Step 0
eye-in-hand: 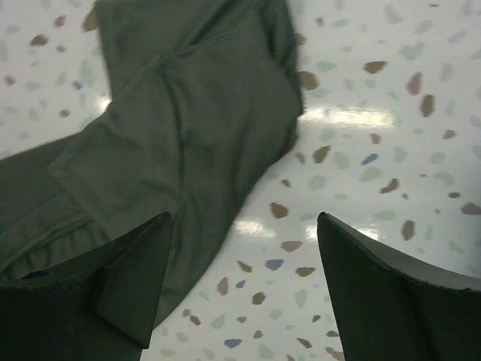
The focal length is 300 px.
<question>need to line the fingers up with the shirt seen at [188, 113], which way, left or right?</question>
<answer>Left</answer>
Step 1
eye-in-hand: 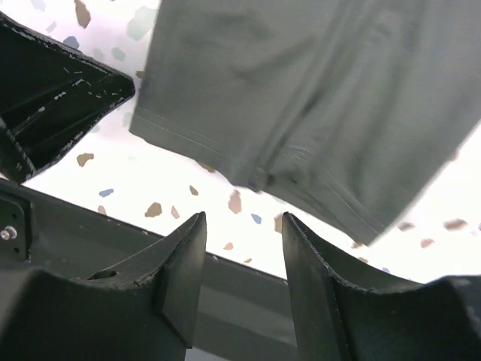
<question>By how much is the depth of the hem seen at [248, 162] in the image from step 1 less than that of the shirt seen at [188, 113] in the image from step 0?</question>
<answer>8 centimetres</answer>
